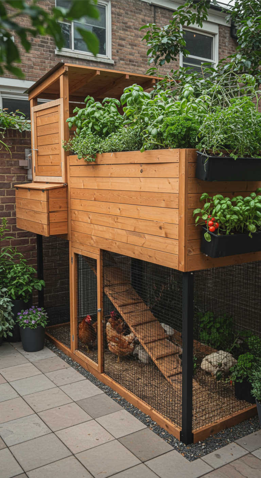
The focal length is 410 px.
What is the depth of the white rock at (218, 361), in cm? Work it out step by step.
Endpoints: (208, 372), (228, 352)
Real span ≈ 31.2 cm
Span in pixels = sqrt((228 - 208)^2 + (372 - 352)^2) = 28 px
Distance = focal length * real span / span in pixels = 410 * 31.2 / 28 = 456.9 cm
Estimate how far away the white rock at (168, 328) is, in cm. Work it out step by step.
Endpoints: (160, 323), (172, 335)
Real span ≈ 21.4 cm
Span in pixels = sqrt((172 - 160)^2 + (335 - 323)^2) = 17 px
Distance = focal length * real span / span in pixels = 410 * 21.4 / 17 = 516.1 cm
